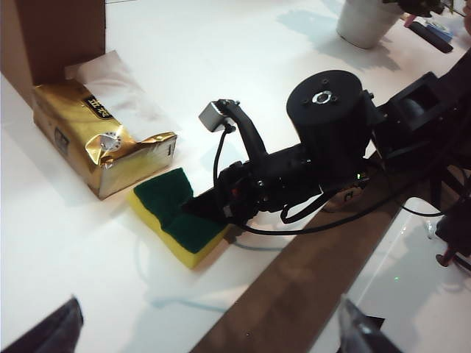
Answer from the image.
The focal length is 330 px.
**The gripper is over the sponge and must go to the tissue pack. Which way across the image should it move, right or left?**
left

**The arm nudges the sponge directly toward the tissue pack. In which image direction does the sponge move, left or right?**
left

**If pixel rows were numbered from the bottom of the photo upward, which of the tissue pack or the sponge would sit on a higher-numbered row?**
the tissue pack

